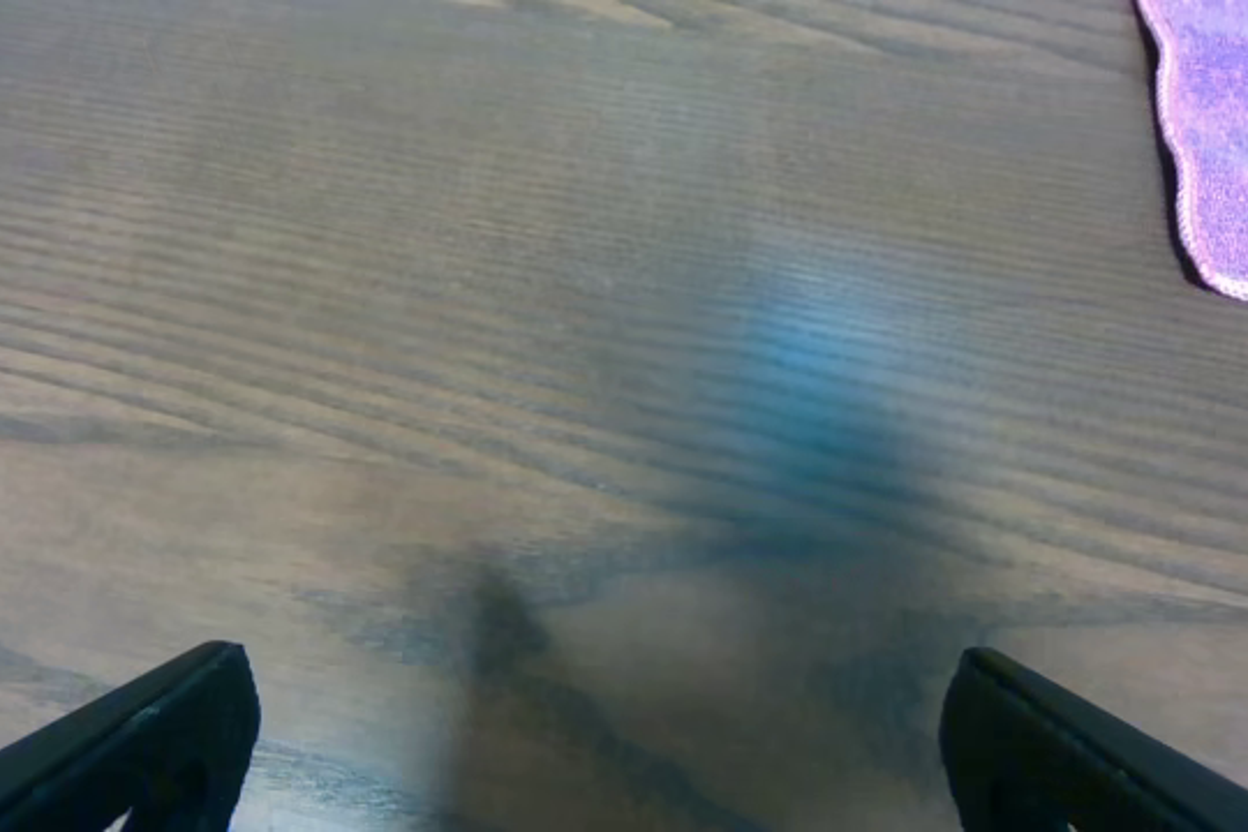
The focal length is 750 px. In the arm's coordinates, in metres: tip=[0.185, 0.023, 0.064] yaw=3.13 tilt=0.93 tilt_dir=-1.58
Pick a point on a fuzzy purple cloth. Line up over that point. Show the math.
Fuzzy purple cloth: pixel (1242, 47)
Where the gripper would land: (585, 732)
Gap right in the image ≈ 0.224 m
Gap up in the image ≈ 0.221 m
Image right, in the arm's axes = (cos(yaw), sin(yaw)) = (cos(3.13), sin(3.13)) = (-1.000, 0.012)
Image up, in the arm's axes = (-sin(yaw), cos(yaw)) = (-0.012, -1.000)
Move = gap right × image right + gap up × image up = 0.224 × (-1.000, 0.012) + 0.221 × (-0.012, -1.000) = (-0.227, -0.218) m
New position = tip + move = (0.185, 0.023) + (-0.227, -0.218) = (-0.042, -0.195) m
Length of the move = √((-0.227)² + (-0.218)²) = 0.315 m
Lined up before the move (within 0.02 m)? 0.315 ≥ 0.02, so no
